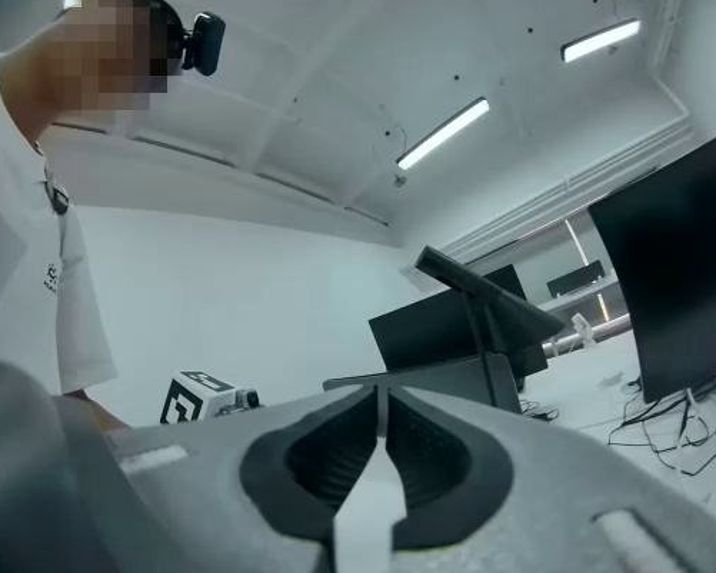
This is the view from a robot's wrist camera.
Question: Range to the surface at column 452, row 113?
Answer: Roughly 2238 millimetres.

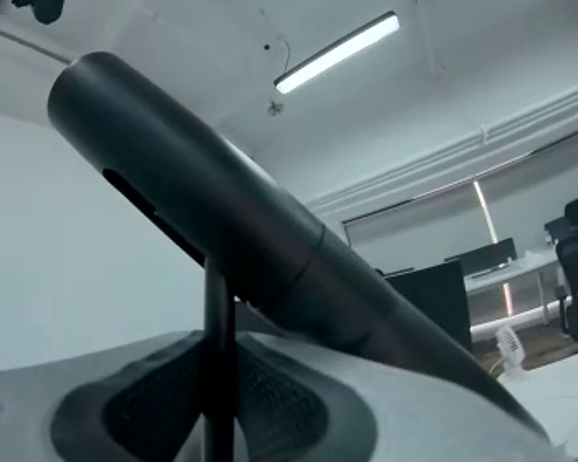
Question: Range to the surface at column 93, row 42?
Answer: Roughly 1393 millimetres.

